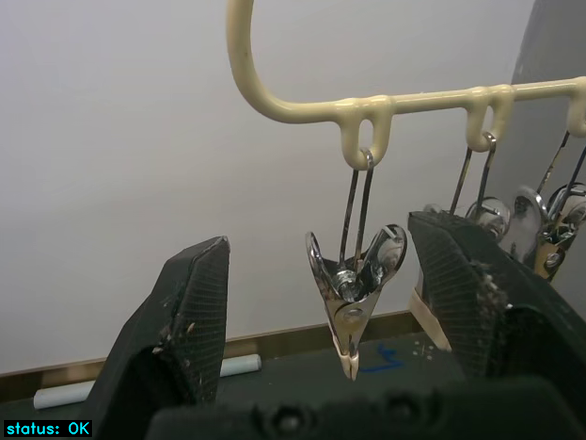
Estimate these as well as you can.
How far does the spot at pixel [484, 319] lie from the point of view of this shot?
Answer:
approximately 2.7 inches
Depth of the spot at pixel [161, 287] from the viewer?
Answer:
approximately 3.0 inches
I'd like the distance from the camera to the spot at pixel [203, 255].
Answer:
approximately 3.5 inches
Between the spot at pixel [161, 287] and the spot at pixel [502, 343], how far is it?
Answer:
approximately 2.6 inches
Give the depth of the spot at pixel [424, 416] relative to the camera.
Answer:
approximately 2.1 inches
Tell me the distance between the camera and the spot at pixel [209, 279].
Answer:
approximately 3.5 inches
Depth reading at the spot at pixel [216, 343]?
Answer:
approximately 3.4 inches
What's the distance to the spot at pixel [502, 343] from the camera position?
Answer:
approximately 2.6 inches
